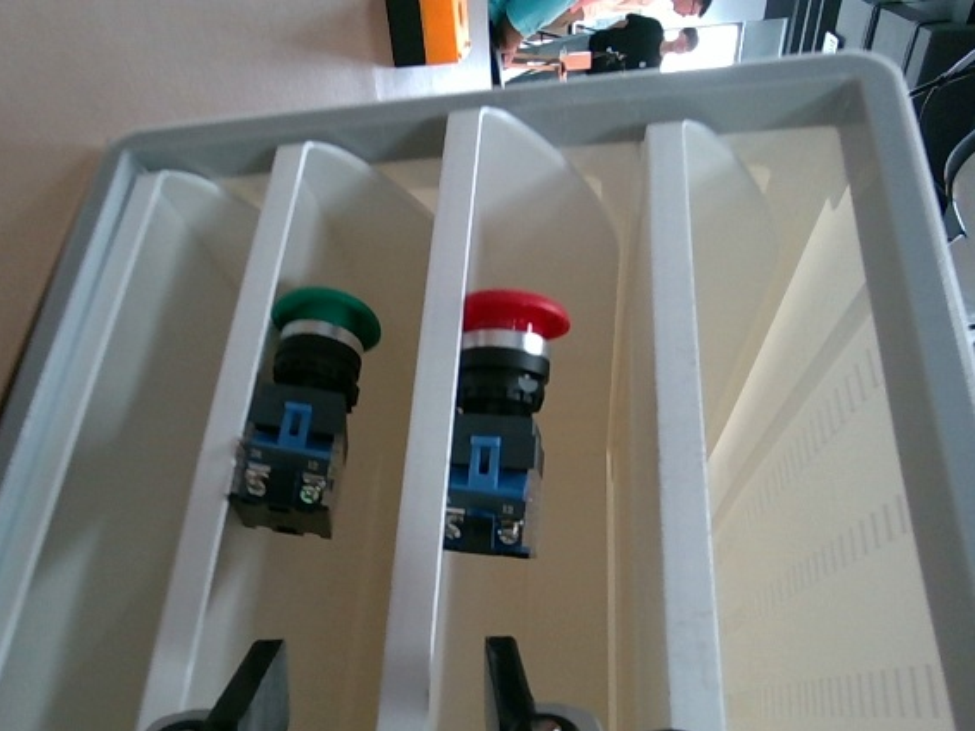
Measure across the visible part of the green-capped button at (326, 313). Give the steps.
Physical span ≈ 3.6 cm
Edge pixels: (275, 302), (379, 325)
Span in pixels = √((379 − 275)² + (325 − 302)²) = 107 px
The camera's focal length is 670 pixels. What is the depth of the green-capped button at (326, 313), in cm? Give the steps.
Distance = focal length × physical span ÷ span in pixels = 670 × 3.6 ÷ 107 = 22.5 cm
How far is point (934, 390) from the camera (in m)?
0.17
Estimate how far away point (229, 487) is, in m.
0.20
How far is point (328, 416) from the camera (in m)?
0.21
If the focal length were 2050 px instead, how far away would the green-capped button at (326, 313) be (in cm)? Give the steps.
Distance = focal length × physical span ÷ span in pixels = 2050 × 3.6 ÷ 107 = 69.0 cm
